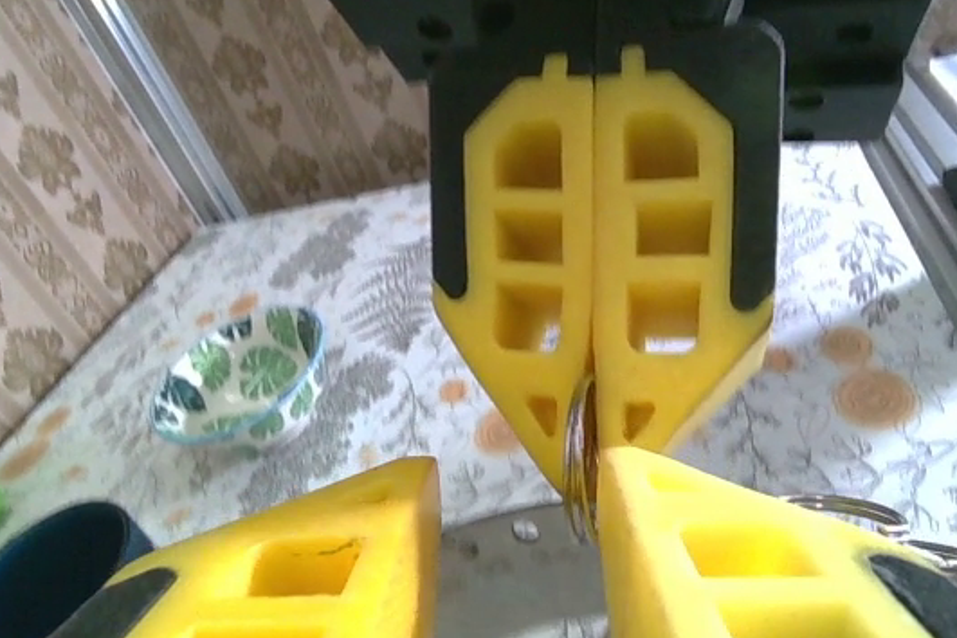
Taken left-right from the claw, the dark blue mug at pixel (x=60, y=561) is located 9 in left.
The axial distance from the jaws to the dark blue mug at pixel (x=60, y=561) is 7 in.
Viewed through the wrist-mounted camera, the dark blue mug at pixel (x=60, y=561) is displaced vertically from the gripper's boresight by 9 in down.
